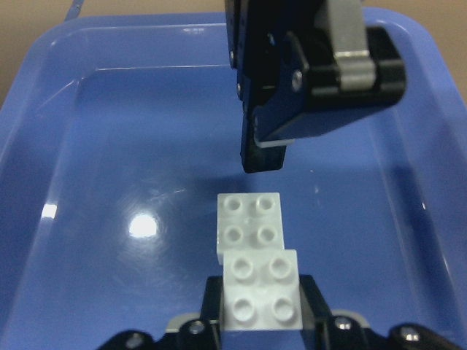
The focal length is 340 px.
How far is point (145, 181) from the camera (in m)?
0.200
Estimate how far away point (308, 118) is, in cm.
9.1
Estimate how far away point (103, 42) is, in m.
0.238
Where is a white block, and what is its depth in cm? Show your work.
Location: (261, 292)
Endpoints: (263, 250), (263, 329)
Apparent span = 329 - 250 = 79 px
Actual span ≈ 3.3 cm
Depth = focal length * actual span / apparent span = 340 * 3.3 / 79 = 14.2 cm
